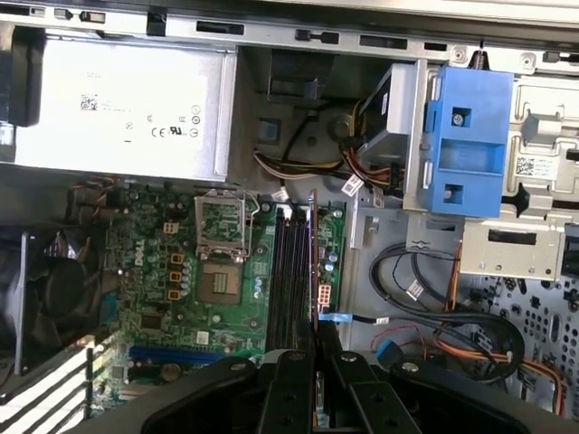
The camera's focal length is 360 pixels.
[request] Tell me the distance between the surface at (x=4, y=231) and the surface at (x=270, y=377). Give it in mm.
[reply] ~219 millimeters.
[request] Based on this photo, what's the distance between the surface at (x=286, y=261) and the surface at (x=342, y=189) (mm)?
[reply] ~89 millimeters.
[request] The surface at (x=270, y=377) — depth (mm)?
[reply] ~105 millimeters.
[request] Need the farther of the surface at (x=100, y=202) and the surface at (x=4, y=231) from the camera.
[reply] The surface at (x=100, y=202).
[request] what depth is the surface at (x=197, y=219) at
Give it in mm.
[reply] ~339 millimeters.
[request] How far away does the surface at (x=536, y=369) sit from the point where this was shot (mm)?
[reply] ~268 millimeters.
